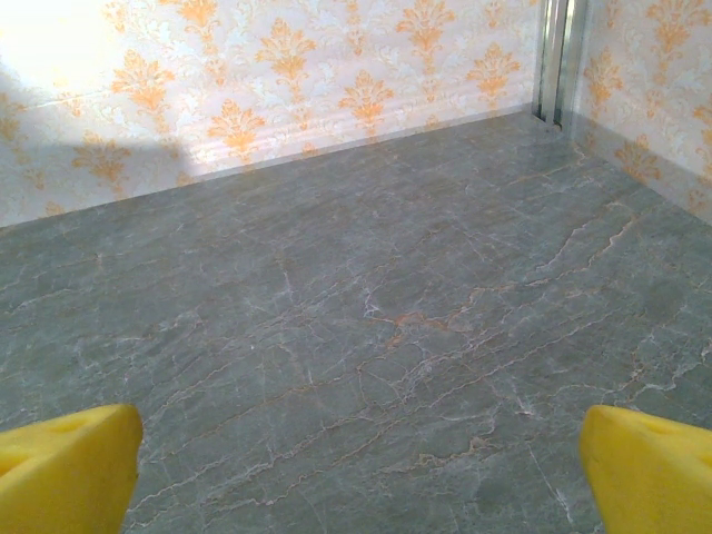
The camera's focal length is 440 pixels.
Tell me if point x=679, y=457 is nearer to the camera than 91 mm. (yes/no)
yes
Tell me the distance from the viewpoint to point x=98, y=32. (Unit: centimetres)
It's roughly 39.1 cm from the lens.
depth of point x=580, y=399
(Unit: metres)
I'd estimate 0.194 m.
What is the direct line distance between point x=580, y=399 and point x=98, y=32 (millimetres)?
It comes to 475 mm.
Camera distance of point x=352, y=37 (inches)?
Roughly 17.0 in from the viewpoint.
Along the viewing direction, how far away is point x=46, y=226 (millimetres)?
Maybe 422 mm.
